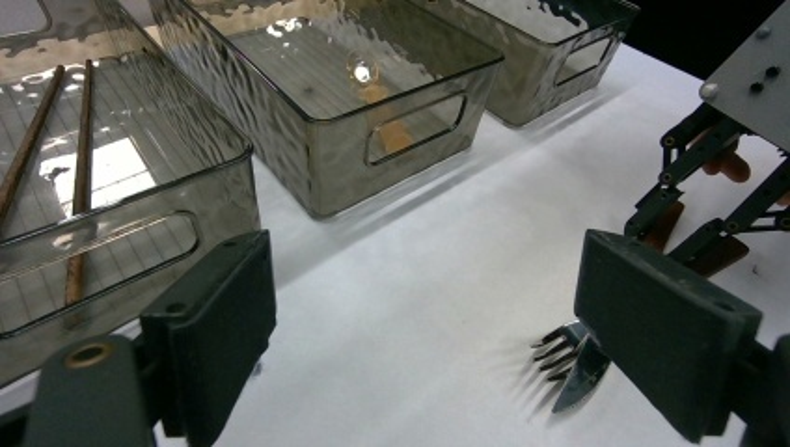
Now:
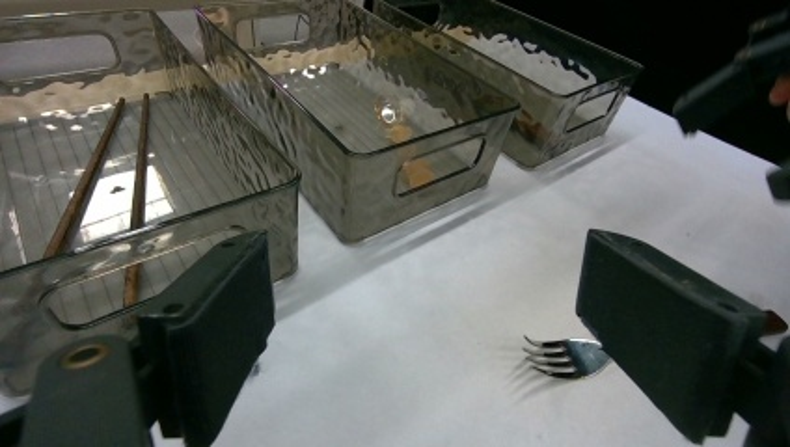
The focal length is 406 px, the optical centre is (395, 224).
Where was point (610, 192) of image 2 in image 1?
[603, 150]
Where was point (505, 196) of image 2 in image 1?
[491, 158]
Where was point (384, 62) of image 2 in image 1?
[356, 14]
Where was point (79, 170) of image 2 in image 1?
[11, 150]
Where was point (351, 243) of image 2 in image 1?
[322, 218]
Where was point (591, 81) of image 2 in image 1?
[583, 27]
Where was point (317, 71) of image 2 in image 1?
[284, 28]
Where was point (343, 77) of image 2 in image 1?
[313, 33]
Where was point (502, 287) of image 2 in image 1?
[488, 259]
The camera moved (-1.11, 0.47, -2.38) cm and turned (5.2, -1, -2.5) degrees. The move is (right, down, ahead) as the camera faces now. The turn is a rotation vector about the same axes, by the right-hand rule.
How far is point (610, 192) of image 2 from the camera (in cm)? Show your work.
In image 1: (603, 150)
Lens distortion: small
Without the rotation = (603, 150) rotated by (-5.2, 1, 2.5) degrees = (612, 196)
Shift in y = 196 - 192 = 4 px, too small to triangulate
Depth by eye ~ 37.1 cm
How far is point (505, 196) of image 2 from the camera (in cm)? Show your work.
In image 1: (491, 158)
Lens distortion: small
Without the rotation = (491, 158) rotated by (-5.2, 1, 2.5) degrees = (499, 200)
Shift in x = 499 - 505 = -6 px, too small to triangulate
Depth by eye ~ 34.5 cm
